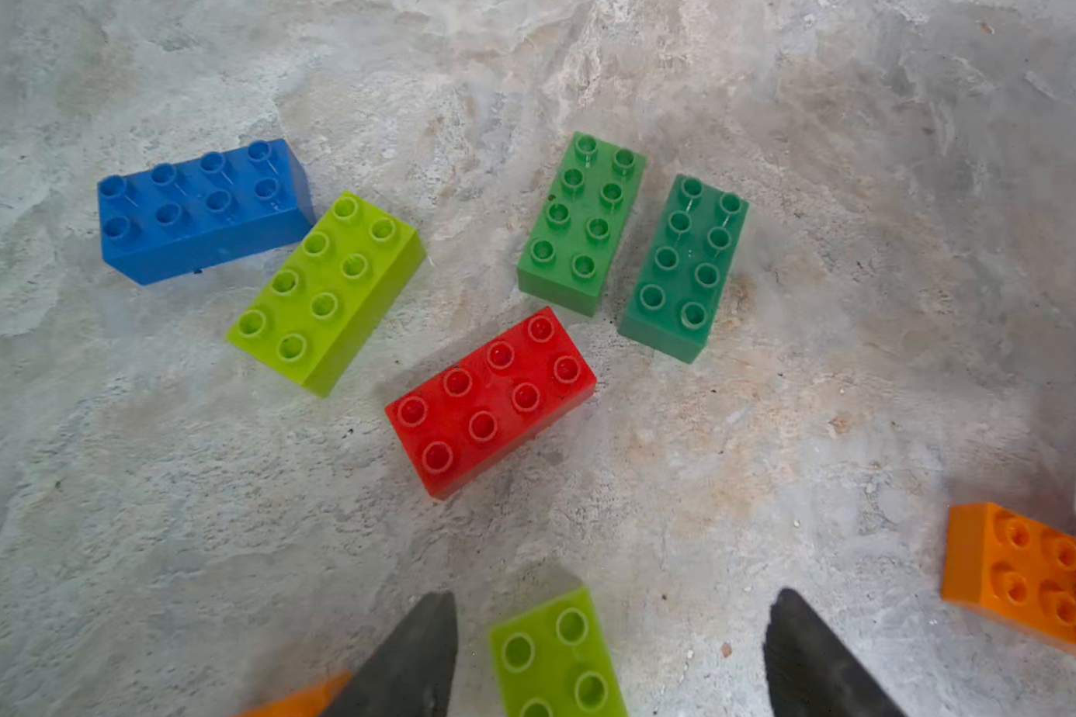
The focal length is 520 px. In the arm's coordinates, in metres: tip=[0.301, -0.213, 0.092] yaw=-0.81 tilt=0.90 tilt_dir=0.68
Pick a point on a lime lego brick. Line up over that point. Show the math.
Lime lego brick: at (562, 680)
Where the gripper would land: (591, 590)
Error right in the image ~ -0.007 m
Error up in the image ~ -0.021 m
Image right, in the arm's axes = (cos(yaw), sin(yaw)) = (cos(-0.81), sin(-0.81)) = (0.689, -0.724)
Image up, in the arm's axes = (-sin(yaw), cos(yaw)) = (0.724, 0.689)
Move = error right * image right + error up * image up = -0.007 * (0.689, -0.724) + (-0.021) * (0.724, 0.689) = (-0.020, -0.009) m
Goal = tip + move = (0.301, -0.213) + (-0.020, -0.009) = (0.281, -0.222) m
Length of the move = sqrt((-0.020)**2 + (-0.009)**2) = 0.022 m
Lined up already (within 0.02 m)? 0.022 >= 0.02, so no
